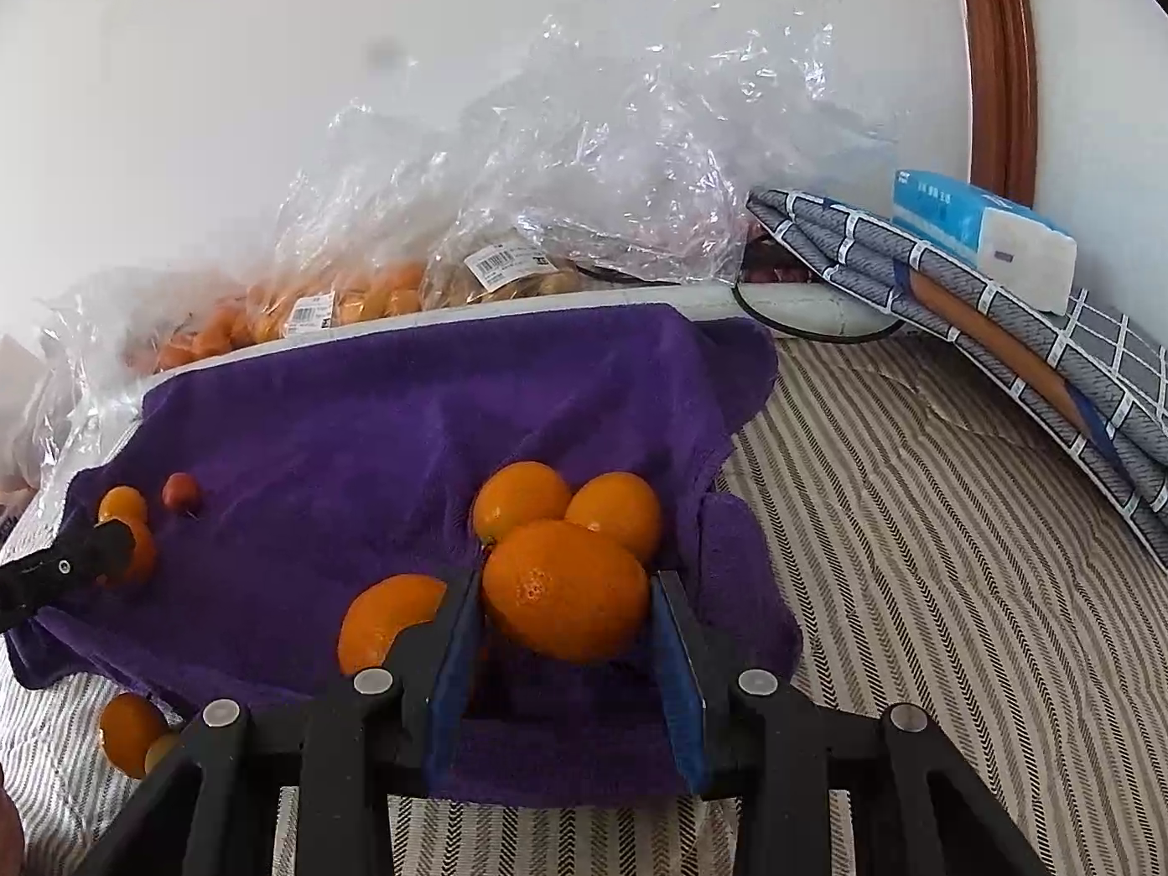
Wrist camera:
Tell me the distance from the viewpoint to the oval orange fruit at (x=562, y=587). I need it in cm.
10.9 cm
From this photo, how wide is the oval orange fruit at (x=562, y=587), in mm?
38 mm
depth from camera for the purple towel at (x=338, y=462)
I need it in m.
0.237 m
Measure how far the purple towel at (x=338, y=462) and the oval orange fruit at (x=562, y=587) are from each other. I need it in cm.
17.0 cm
